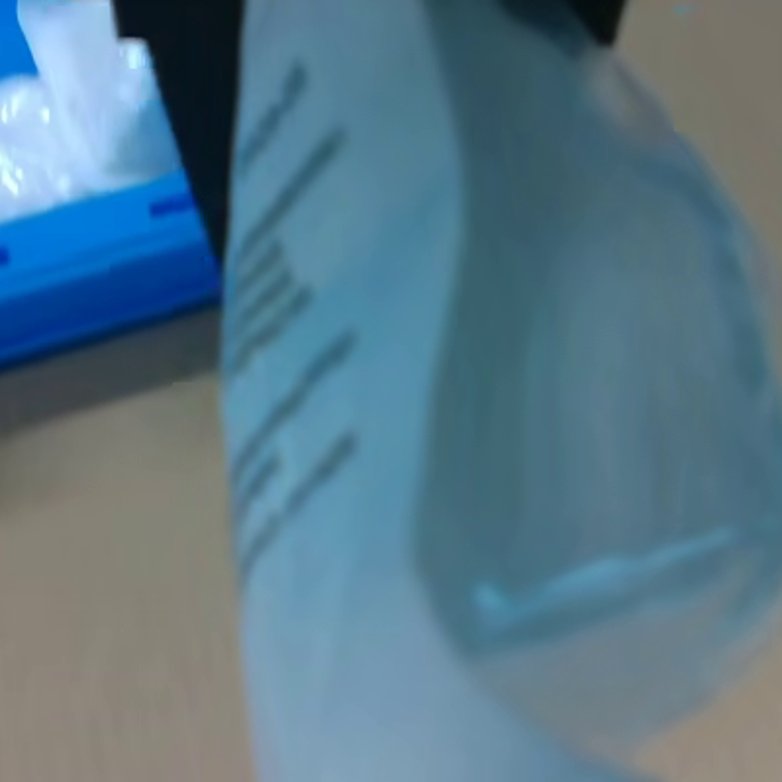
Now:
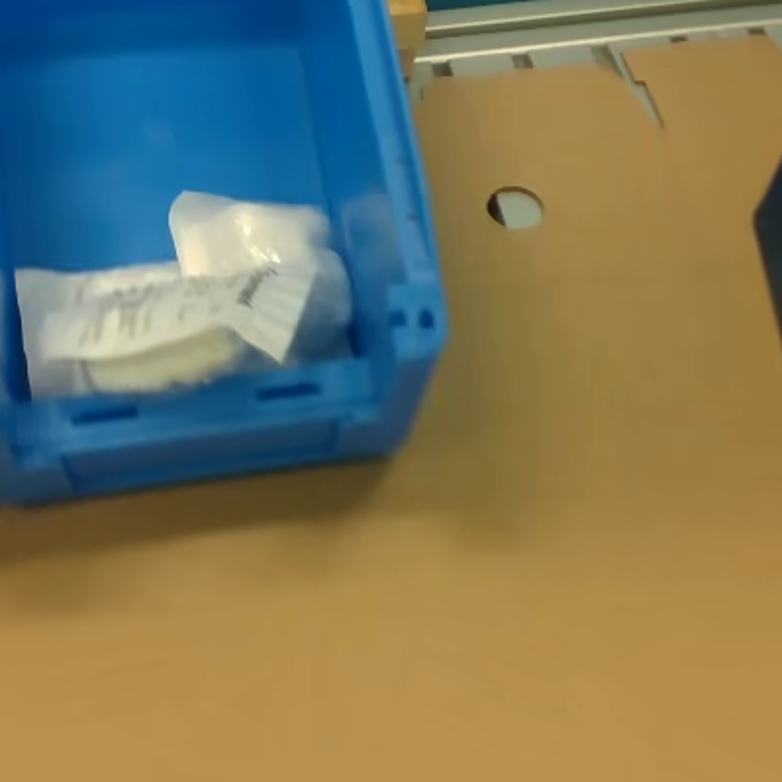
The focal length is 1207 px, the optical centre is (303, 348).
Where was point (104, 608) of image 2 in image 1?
[22, 495]
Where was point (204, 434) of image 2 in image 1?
[96, 270]
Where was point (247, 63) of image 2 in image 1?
out of view
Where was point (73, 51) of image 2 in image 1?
out of view
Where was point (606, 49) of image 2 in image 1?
out of view
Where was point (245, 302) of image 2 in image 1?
[121, 105]
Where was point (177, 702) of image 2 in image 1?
[121, 587]
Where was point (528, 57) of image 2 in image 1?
out of view
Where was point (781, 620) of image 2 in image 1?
out of view
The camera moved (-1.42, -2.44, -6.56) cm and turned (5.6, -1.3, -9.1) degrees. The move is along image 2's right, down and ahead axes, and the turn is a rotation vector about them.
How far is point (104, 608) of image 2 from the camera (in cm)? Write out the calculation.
Same point in image 1: (22, 495)
Lens distortion: small
Without the rotation = (22, 495) rotated by (-5.6, 1.3, 9.1) degrees = (17, 570)
Disparity in x = 17 - 104 = -87 px
Pixels from centre = 17 - 303 = -286 px
Depth = (focal length · move right - pixels from centre · move ahead) / disparity = (1207 · (-1.42) - (-286) · (-6.56)) / (-87) = (-1713.94 - 1876.16) / (-87) = -3590.1 / (-87) = 41.3 cm
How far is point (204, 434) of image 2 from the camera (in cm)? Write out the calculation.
Same point in image 1: (96, 270)
Lens distortion: small
Without the rotation = (96, 270) rotated by (-5.6, 1.3, 9.1) degrees = (130, 358)
Disparity in y = 358 - 434 = -76 px
Pixels from centre = 358 - 348 = 10 px
Depth = (focal length · move down - pixels from centre · move ahead) / disparity = (1207 · (-2.44) - 10 · (-6.56)) / (-76) = (-2945.08 - (-65.6)) / (-76) = -2879.48 / (-76) = 37.9 cm
